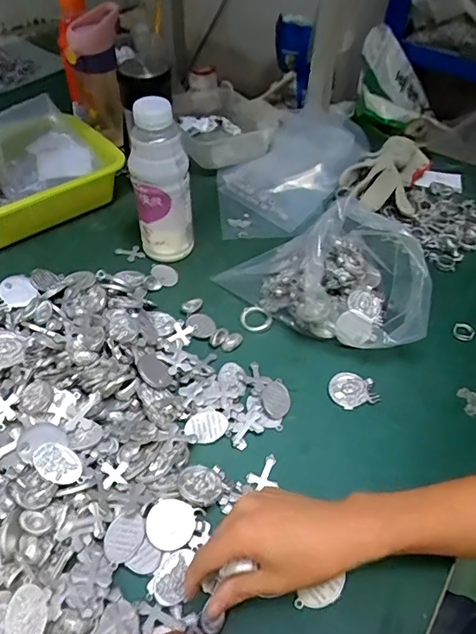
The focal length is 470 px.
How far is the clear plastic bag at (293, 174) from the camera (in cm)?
73.5
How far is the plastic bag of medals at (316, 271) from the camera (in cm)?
53.6
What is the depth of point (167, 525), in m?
0.388
